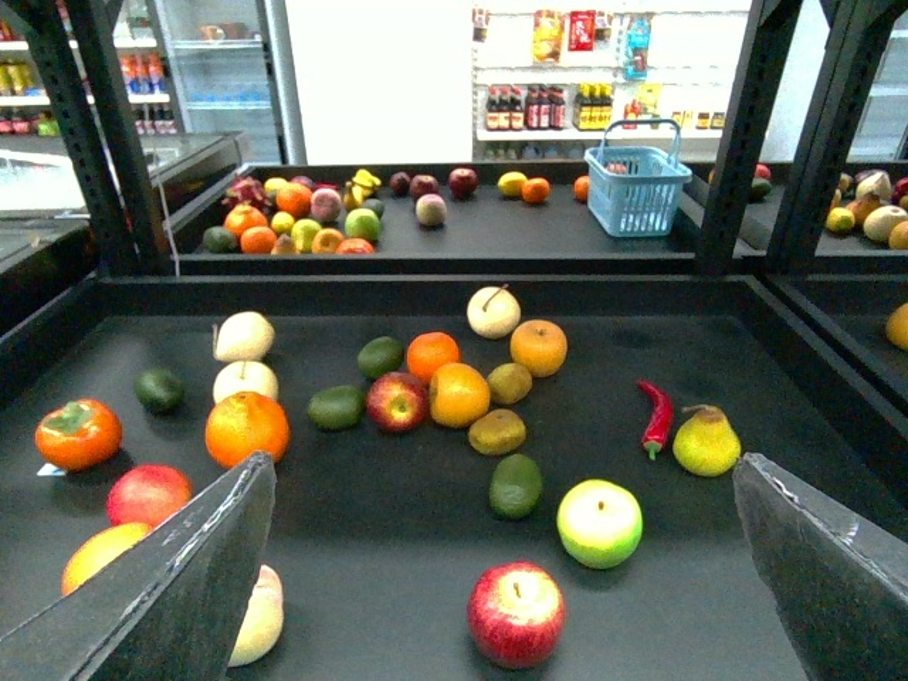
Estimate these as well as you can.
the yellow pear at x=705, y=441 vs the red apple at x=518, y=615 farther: yellow pear
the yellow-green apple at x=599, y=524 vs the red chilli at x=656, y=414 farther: red chilli
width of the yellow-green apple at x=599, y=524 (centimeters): 8
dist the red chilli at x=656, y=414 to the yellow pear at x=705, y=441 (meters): 0.10
